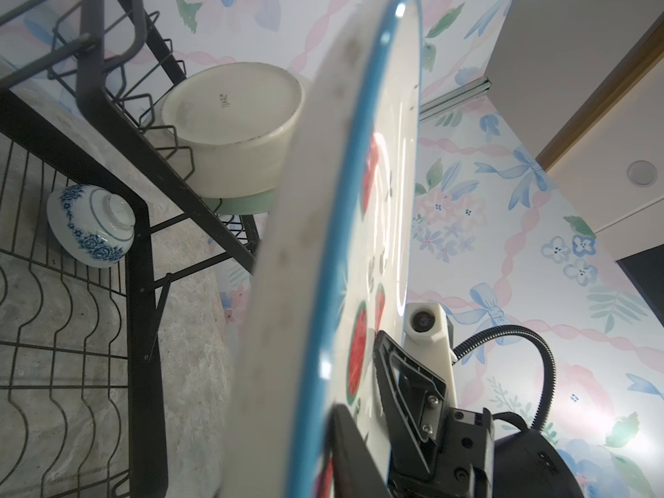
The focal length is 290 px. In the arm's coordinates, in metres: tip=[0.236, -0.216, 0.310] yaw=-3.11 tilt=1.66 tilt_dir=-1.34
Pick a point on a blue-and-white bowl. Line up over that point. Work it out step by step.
Blue-and-white bowl: pixel (91, 224)
Going straight down, the gripper lands: left of the picture
Gap right in the picture ≈ -0.125 m (as if seen from straight overhead; perspective puts the point's pixel right of the landing spot)
Gap up in the picture ≈ 0.289 m
Picture right, in the arm's axes = (cos(yaw), sin(yaw)) = (cos(-3.11), sin(-3.11)) = (-1.000, -0.032)
Picture up, in the arm's axes = (-sin(yaw), cos(yaw)) = (0.032, -1.000)
Move = gap right * picture right + gap up * picture up = -0.125 * (-1.000, -0.032) + 0.289 * (0.032, -1.000) = (0.134, -0.285) m
Target = tip + move = (0.236, -0.216) + (0.134, -0.285) = (0.370, -0.501) m
Length of the move = sqrt(0.134^2 + (-0.285)^2) = 0.315 m
Already lined up (within 0.02 m)? 0.315 >= 0.02, so no
